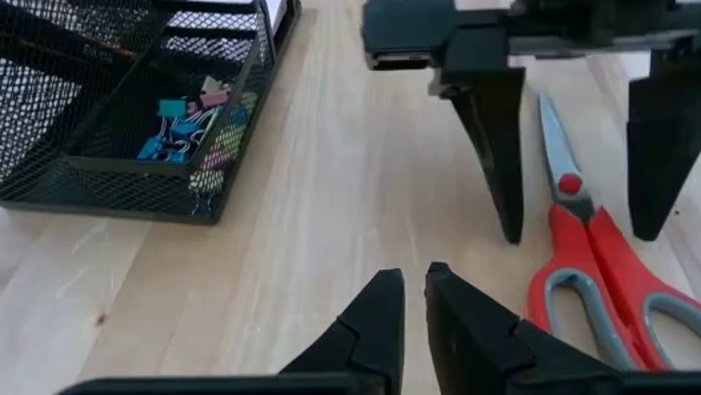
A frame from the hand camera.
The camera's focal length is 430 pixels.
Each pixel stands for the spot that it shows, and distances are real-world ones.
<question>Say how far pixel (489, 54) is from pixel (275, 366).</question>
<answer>13.9cm</answer>
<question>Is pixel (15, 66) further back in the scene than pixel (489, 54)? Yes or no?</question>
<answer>yes</answer>
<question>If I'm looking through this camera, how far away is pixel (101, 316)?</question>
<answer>17.5cm</answer>
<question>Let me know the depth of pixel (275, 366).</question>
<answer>16.0cm</answer>
